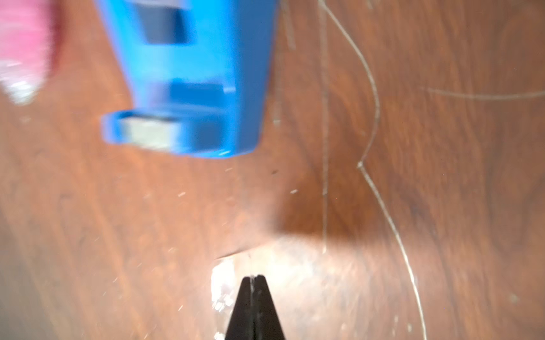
Prompt: Need to know the nearer one: the blue tape dispenser @ column 197, row 78 or point column 285, row 125.
Response: The blue tape dispenser @ column 197, row 78

Prompt: point column 170, row 13 vs point column 308, row 53, which is further away
Response: Point column 308, row 53

Prompt: In this photo, does point column 216, row 233 lie less than 6 centimetres from the point the shot was taken from?
Response: No

